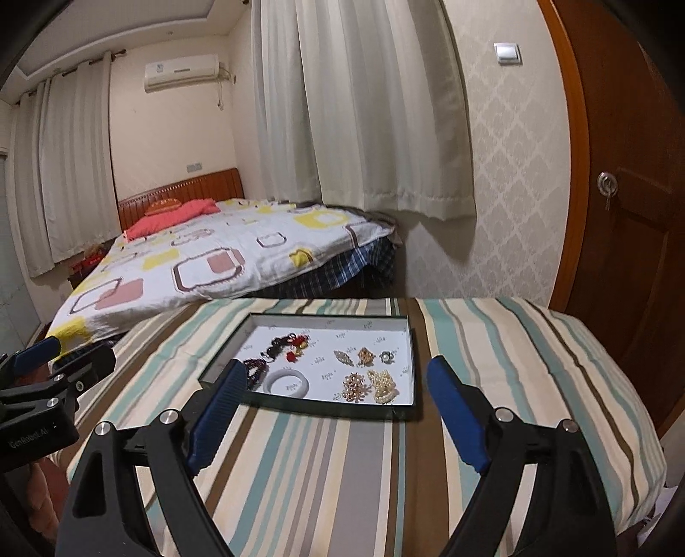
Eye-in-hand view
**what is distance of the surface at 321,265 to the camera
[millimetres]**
Close to 1019 millimetres.

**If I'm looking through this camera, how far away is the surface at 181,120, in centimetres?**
The surface at 181,120 sits about 197.4 centimetres away.

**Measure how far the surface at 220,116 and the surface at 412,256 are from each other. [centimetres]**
roughly 267.0 centimetres

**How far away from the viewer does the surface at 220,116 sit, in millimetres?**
Approximately 2228 millimetres.

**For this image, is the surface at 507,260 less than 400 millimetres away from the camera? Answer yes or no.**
no

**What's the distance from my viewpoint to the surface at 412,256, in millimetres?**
That's 1125 millimetres.

